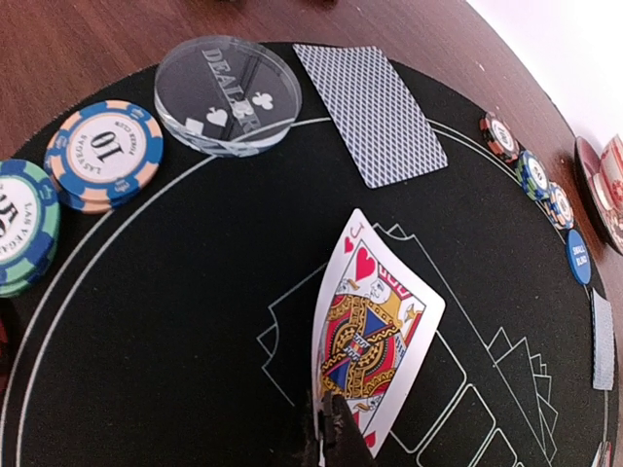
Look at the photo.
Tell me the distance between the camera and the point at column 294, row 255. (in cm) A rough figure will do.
Roughly 12 cm from the viewpoint.
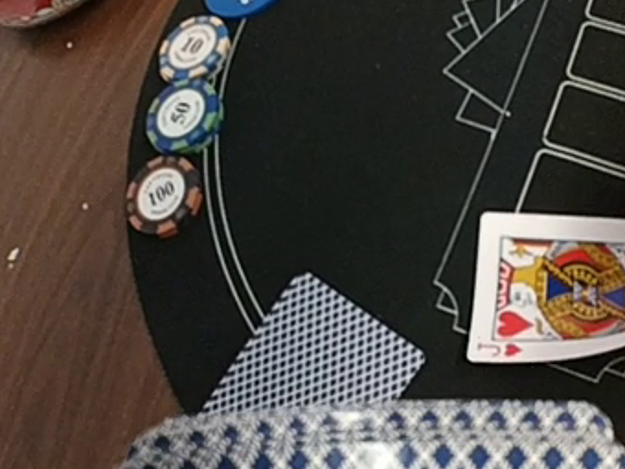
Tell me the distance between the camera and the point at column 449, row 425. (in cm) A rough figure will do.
Roughly 6 cm from the viewpoint.
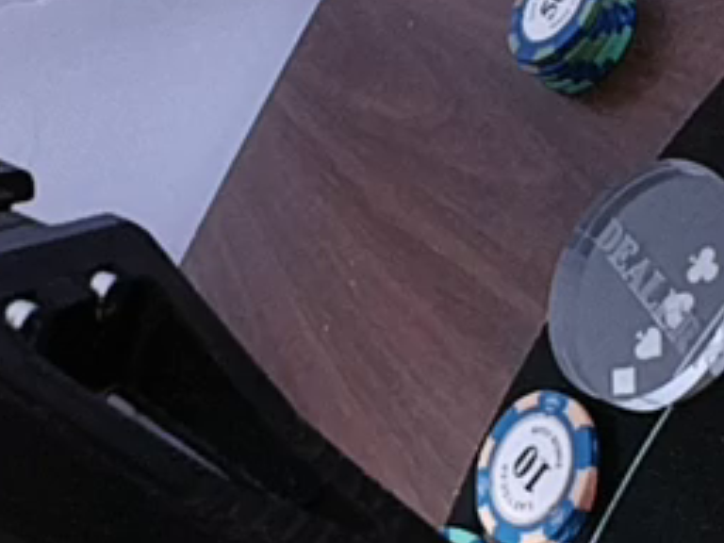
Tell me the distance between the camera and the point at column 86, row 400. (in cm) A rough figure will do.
Roughly 10 cm from the viewpoint.
